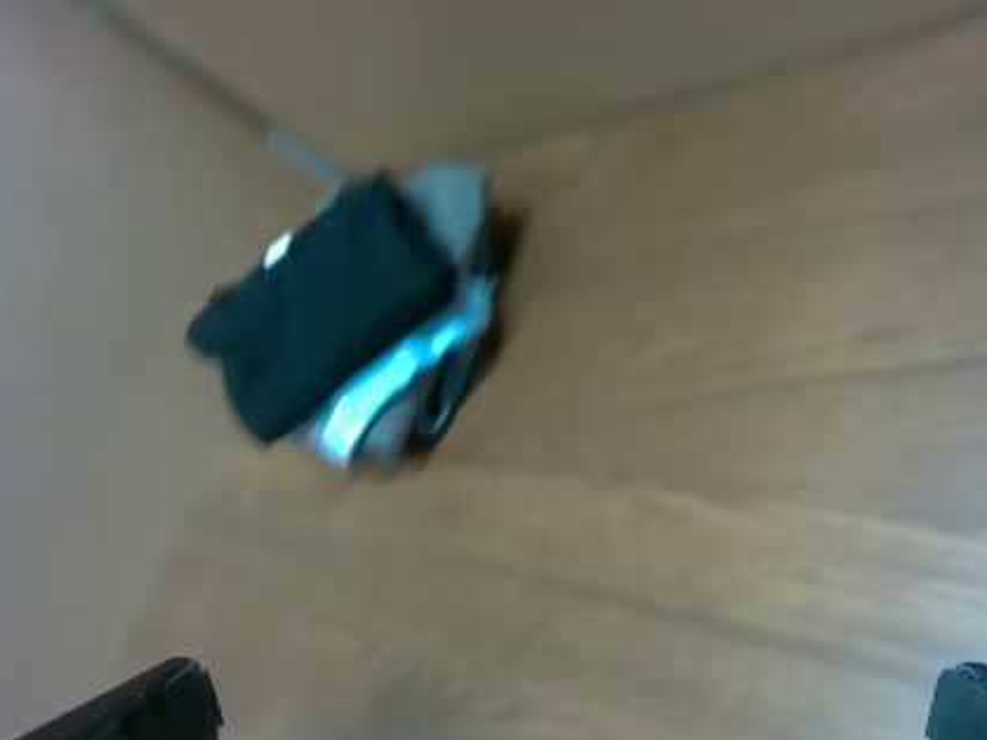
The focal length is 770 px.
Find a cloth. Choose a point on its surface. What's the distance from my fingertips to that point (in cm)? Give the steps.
Where the fingertips would meet: at (571, 701), depth ~ 9.5 cm
Cloth: at (352, 281), depth ~ 64.4 cm
Forward = object depth - fingertip depth = 64.4 - 9.5 = 54.9 cm
Right of the fingertips ~ -18.6 cm
Down from the fingertips ~ -15.2 cm
Total distance = sqrt(forward**2 + right**2 + down**2) = sqrt(54.9**2 + (-18.6)**2 + (-15.2)**2) = 59.9 cm
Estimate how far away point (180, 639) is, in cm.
84.0
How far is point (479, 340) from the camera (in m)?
0.71
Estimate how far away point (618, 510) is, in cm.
53.9
